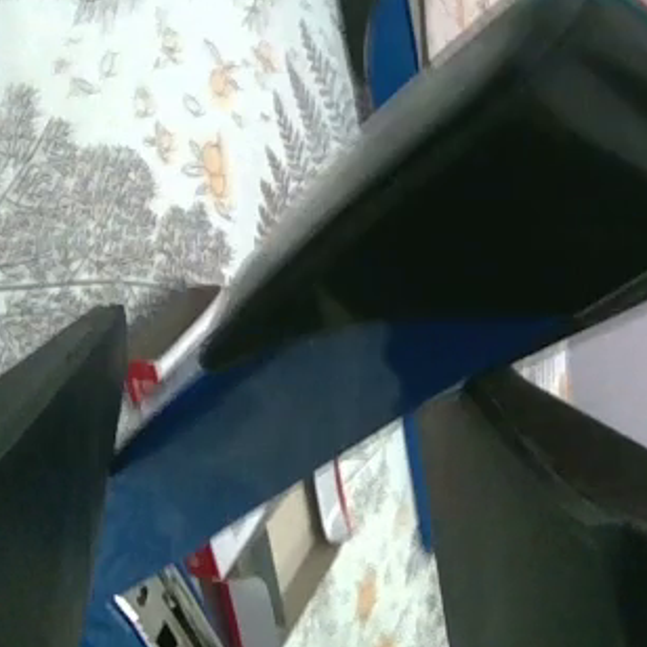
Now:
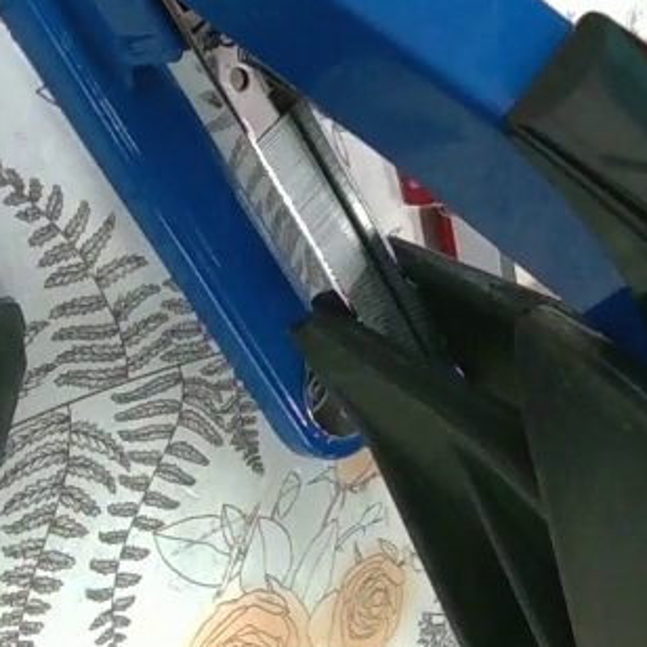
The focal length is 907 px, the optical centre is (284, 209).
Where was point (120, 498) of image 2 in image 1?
out of view
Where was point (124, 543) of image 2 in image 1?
out of view
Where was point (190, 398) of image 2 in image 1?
out of view
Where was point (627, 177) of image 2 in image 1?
moved
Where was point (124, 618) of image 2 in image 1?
out of view
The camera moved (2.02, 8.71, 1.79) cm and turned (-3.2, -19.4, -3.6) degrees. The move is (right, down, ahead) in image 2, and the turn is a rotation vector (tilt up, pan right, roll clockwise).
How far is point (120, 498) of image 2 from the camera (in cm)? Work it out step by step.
Same point in image 1: out of view, so can't triangulate
Depth ≈ 16.9 cm
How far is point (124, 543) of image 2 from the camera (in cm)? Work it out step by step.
Same point in image 1: out of view, so can't triangulate
Depth ≈ 17.0 cm
